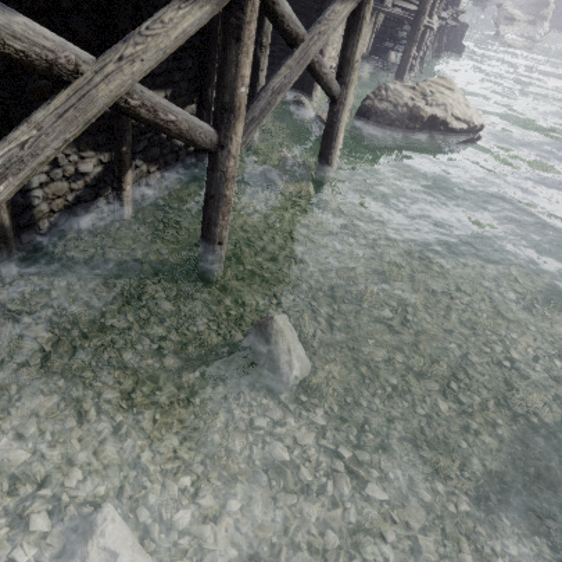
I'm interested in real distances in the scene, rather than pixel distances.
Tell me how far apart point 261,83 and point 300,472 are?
8.87m

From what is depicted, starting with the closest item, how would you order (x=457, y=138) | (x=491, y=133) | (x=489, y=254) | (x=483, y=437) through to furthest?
1. (x=483, y=437)
2. (x=489, y=254)
3. (x=457, y=138)
4. (x=491, y=133)

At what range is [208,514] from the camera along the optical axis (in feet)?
14.7

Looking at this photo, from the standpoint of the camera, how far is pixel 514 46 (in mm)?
37455

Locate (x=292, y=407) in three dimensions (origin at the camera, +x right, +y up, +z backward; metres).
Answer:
(0.11, -1.63, -5.76)

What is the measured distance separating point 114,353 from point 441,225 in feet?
27.3

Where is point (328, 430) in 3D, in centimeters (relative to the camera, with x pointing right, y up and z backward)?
(56, -187, -562)

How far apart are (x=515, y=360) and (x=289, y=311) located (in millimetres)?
3711

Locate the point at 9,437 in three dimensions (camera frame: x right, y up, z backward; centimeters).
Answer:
(-292, -168, -442)

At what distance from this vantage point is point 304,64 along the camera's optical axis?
7.21 m

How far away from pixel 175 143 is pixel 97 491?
656 cm

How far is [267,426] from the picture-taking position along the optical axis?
216 inches

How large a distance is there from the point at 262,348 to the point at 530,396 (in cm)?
405

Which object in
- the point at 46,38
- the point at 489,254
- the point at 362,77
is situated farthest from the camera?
the point at 362,77

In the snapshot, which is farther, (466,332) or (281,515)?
(466,332)

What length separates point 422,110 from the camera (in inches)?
523

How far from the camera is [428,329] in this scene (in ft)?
25.7

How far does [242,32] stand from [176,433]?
15.8 feet

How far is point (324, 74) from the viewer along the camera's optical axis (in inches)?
336

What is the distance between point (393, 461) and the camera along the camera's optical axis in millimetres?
5606

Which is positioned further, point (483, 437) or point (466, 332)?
point (466, 332)

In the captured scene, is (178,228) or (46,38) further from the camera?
(178,228)

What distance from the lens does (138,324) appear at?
20.2 feet
